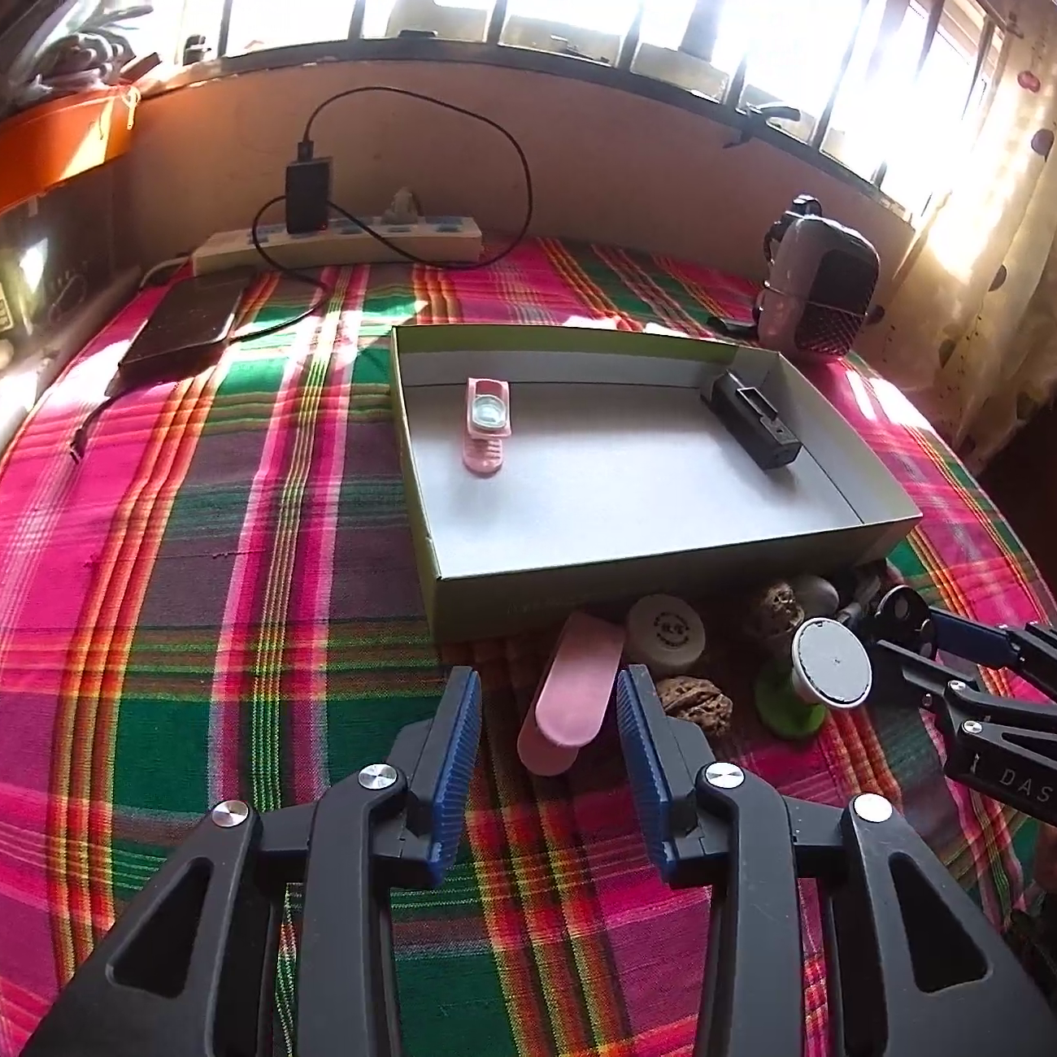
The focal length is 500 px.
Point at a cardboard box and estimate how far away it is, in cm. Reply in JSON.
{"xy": [621, 489], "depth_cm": 21.4}
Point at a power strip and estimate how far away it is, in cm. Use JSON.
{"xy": [445, 240], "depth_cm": 35.0}
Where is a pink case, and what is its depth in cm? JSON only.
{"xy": [571, 698], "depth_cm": 12.5}
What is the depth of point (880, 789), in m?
0.14
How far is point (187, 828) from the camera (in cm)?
9.7
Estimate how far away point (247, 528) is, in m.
0.16
